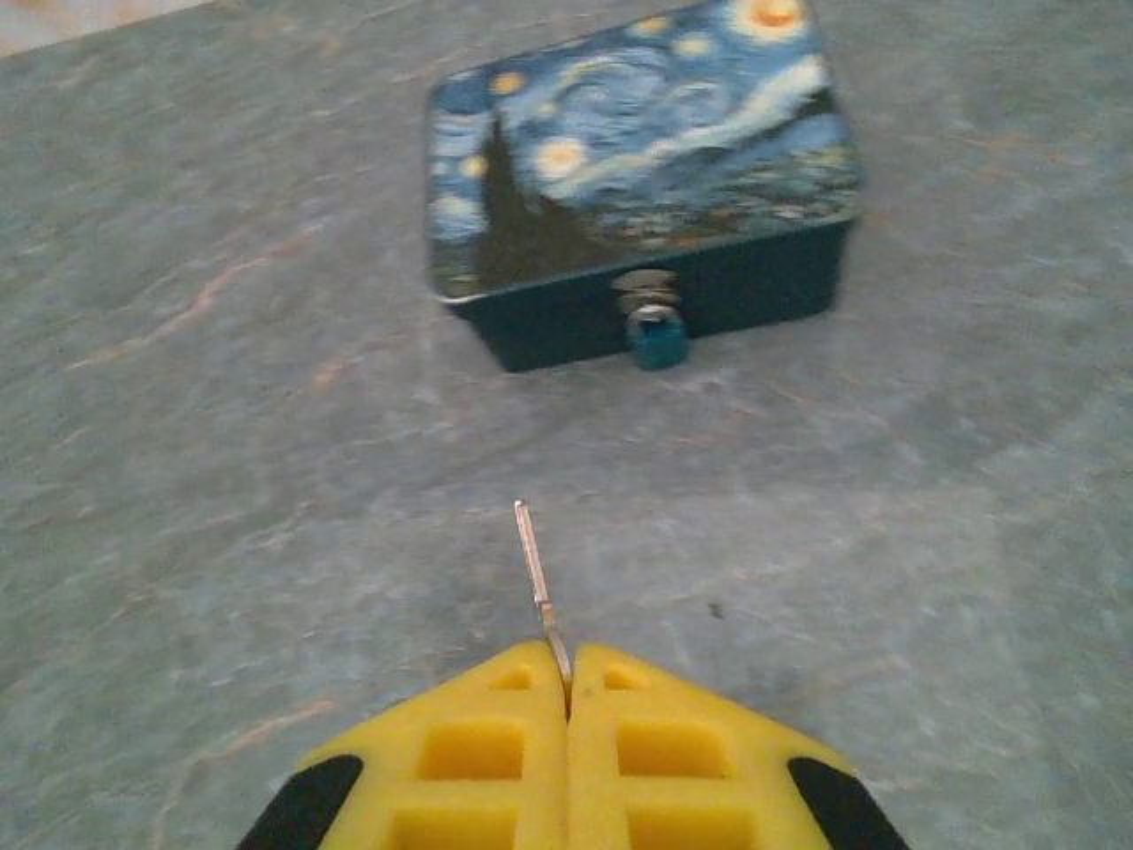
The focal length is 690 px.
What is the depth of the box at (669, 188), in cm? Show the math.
True size ≈ 17.3 cm
Opposite edges: (431, 257), (849, 137)
Size in pixels = sqrt((849 - 431)^2 + (257 - 137)^2) = 435 px
Depth = focal length * true size / size in pixels = 690 * 17.3 / 435 = 27.4 cm
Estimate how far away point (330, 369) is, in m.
0.379
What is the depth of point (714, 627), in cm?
28.2
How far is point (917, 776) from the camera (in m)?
0.247
